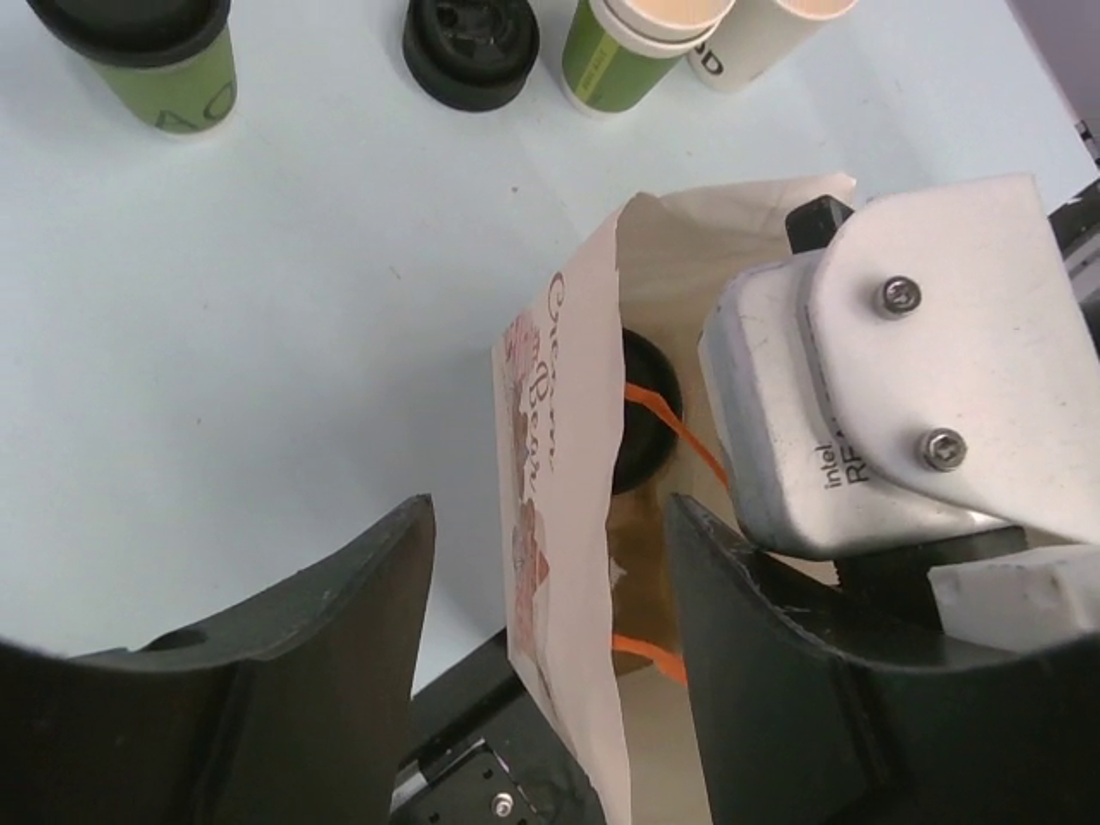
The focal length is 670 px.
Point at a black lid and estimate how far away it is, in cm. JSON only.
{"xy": [471, 50], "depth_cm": 43.1}
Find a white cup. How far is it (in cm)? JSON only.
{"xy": [758, 33], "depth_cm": 44.9}
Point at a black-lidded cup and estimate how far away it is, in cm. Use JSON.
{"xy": [162, 52], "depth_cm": 31.7}
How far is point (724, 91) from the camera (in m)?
0.526
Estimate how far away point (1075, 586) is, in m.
0.070
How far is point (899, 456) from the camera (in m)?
0.083
